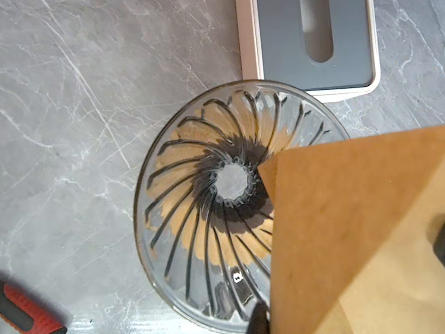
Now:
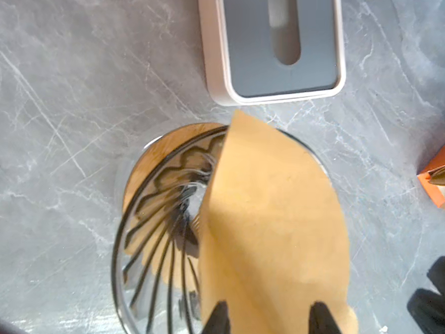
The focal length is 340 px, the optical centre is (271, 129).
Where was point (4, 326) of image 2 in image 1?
[51, 304]
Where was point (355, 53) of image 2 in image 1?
[393, 58]
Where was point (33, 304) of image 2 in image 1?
[78, 286]
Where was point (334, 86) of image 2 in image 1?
[368, 84]
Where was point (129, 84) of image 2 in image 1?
[172, 85]
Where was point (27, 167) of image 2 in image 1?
[81, 157]
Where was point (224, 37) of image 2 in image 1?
[258, 35]
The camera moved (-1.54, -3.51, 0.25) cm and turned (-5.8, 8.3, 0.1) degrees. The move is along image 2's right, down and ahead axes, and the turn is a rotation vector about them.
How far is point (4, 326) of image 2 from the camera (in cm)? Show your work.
In image 1: (51, 304)
Lens distortion: small, but non-square pixels can throw off triangulation
Depth ~ 27.0 cm
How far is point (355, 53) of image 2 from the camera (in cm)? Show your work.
In image 1: (393, 58)
Lens distortion: small, but non-square pixels can throw off triangulation
Depth ~ 41.3 cm
